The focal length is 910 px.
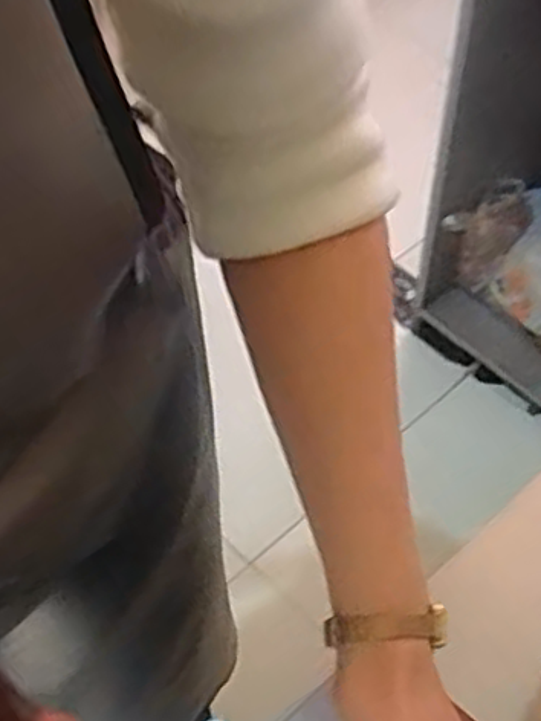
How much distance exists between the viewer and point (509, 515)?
0.733 metres

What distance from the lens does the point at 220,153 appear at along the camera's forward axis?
1.173 feet

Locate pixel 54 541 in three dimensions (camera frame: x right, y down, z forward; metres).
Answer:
(-0.112, 0.096, 0.472)

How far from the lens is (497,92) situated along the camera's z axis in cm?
155.2

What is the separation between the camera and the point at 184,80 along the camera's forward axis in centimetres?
34.0

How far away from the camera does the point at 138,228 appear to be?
0.989 ft

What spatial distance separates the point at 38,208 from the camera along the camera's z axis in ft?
0.906

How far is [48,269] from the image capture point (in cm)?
29.6

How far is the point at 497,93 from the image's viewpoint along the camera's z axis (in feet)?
5.094

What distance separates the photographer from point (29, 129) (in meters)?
0.258
